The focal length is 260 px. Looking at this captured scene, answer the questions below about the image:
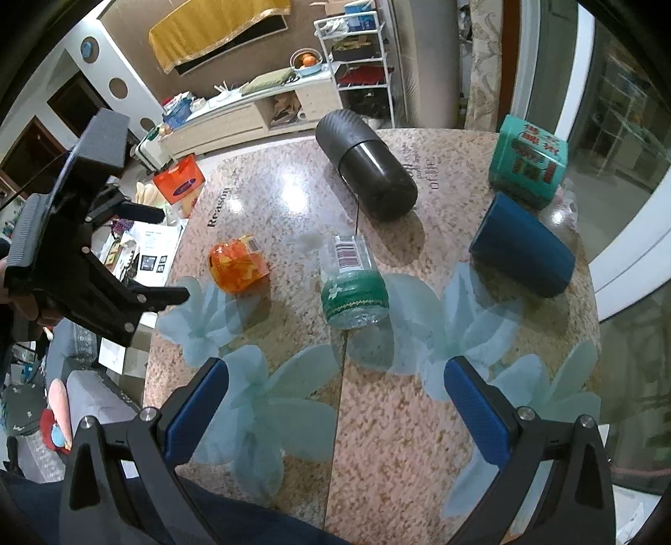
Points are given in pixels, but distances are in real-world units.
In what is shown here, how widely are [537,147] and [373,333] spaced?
0.294 metres

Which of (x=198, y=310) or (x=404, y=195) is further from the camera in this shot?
(x=198, y=310)

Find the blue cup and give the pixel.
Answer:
(522,247)

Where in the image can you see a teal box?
(530, 161)

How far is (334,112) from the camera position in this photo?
0.314 m

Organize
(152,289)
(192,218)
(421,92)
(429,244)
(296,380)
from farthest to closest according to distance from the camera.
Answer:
1. (421,92)
2. (192,218)
3. (429,244)
4. (296,380)
5. (152,289)

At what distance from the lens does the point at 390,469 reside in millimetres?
211

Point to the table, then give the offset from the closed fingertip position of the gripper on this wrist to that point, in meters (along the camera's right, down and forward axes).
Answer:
(293, 201), offset (-0.068, -0.163, 0.243)

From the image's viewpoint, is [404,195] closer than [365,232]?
Yes

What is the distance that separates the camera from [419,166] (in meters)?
0.342

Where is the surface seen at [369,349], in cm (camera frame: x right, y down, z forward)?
(3.4, 6.8, 26.6)

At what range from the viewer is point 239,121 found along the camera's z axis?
159.2 cm

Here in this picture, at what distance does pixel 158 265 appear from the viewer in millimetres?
797

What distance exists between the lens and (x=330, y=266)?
0.245 meters

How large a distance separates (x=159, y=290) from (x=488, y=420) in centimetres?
21.5

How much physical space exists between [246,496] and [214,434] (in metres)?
0.094

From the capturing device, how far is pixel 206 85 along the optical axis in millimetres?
1523

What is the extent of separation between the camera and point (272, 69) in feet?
4.668

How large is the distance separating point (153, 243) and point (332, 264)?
0.941 m

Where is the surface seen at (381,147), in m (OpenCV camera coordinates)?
(0.054, -0.170, 0.283)
